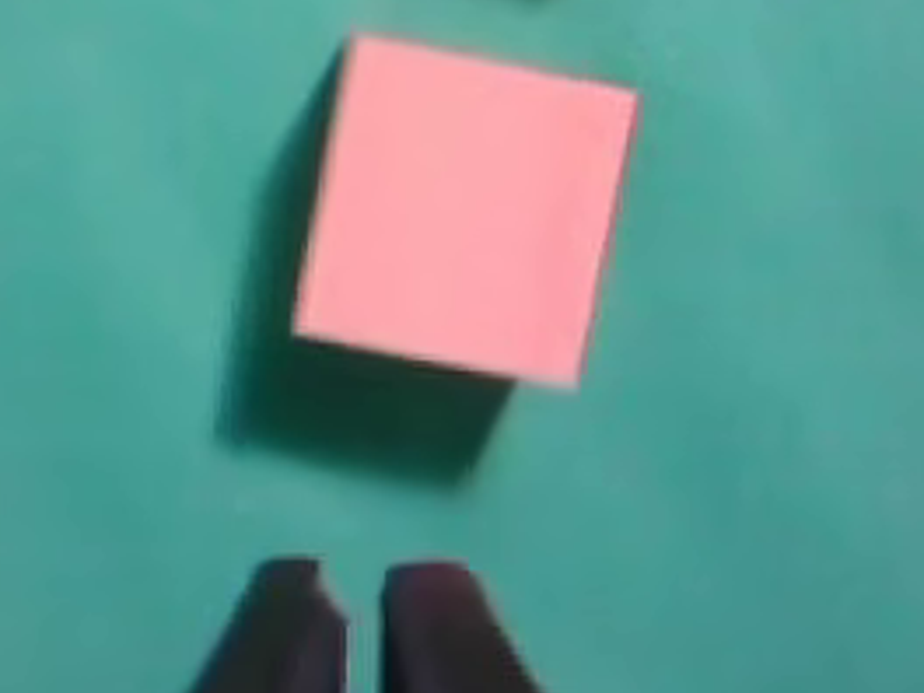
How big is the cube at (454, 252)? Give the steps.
True size ≈ 3.1 cm
Endpoints: (431, 361), (495, 63)
Apparent size = √((495 - 431)² + (361 - 63)²) = 305 px
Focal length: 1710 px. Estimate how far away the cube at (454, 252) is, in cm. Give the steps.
Distance from the camera = focal length × true size / apparent size = 1710 × 3.1 / 305 = 17.4 cm
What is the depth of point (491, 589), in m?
0.202
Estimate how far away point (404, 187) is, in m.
0.173
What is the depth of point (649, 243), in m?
0.200
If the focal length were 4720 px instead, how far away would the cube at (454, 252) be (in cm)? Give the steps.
Distance from the camera = focal length × true size / apparent size = 4720 × 3.1 / 305 = 48.0 cm
